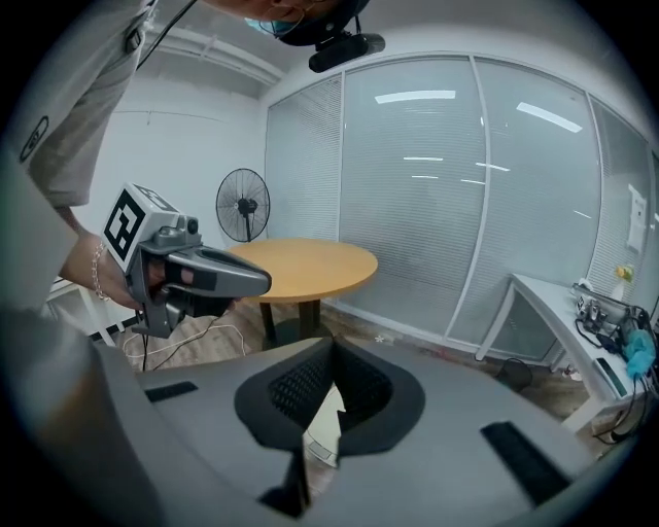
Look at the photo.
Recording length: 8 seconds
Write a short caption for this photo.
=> Hand-held gripper in a glass-walled office
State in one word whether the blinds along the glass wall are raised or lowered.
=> Lowered
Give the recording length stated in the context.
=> 8 seconds
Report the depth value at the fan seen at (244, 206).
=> 1.46 meters
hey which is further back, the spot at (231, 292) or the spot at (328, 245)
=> The spot at (328, 245)
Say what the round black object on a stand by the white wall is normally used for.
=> Blowing air to cool people
